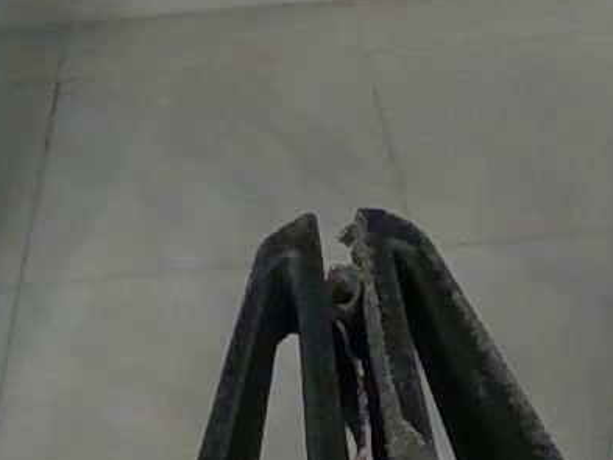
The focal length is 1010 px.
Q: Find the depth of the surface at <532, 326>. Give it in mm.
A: It's roughly 1299 mm from the lens.
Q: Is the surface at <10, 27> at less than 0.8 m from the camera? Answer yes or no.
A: no
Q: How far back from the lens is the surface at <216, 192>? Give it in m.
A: Around 1.493 m.
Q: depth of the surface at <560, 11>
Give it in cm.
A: 177.6 cm or so.
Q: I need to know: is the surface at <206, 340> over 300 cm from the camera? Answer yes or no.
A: no
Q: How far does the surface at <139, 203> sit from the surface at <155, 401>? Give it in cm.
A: Somewhere around 35.9 cm.
